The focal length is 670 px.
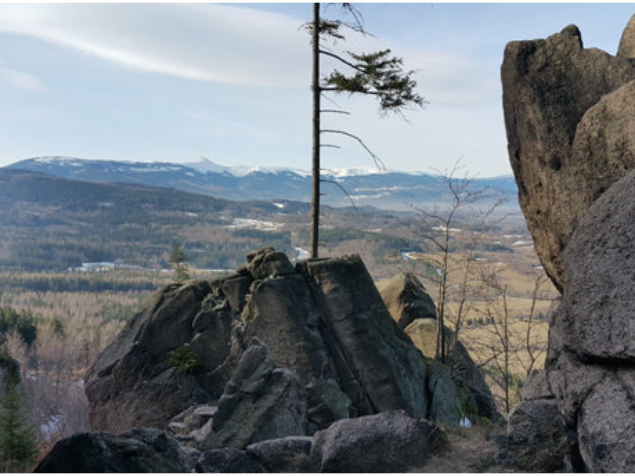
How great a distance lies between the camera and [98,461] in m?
8.63

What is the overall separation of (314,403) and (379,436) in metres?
8.40

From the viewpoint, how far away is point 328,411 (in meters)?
19.2

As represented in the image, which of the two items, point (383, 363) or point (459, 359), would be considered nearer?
point (383, 363)

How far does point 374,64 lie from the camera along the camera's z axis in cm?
2583

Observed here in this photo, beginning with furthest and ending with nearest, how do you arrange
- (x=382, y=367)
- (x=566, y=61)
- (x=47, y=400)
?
(x=47, y=400)
(x=382, y=367)
(x=566, y=61)

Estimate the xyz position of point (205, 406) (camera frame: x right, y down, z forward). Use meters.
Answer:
(-3.42, 5.14, 20.52)

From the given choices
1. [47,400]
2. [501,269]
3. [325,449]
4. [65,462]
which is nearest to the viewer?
[65,462]

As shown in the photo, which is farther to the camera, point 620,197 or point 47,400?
point 47,400

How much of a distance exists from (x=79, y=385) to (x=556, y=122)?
26.7 meters

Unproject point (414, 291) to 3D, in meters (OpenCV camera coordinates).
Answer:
(4.39, 2.41, 30.03)

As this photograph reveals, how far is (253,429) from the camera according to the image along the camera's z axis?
14.5 meters

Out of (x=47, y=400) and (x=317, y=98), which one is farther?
(x=47, y=400)

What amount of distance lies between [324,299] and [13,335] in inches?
1727

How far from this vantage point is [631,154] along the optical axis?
11.3 meters

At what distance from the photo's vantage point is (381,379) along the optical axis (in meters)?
20.8

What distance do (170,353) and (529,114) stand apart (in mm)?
14231

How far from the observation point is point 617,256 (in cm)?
868

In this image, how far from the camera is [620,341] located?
8.29m

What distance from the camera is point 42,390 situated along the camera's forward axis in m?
34.4

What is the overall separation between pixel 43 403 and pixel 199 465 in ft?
68.4

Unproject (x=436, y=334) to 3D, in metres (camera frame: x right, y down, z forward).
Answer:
(4.94, 3.99, 27.46)

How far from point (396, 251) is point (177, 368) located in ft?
30.1
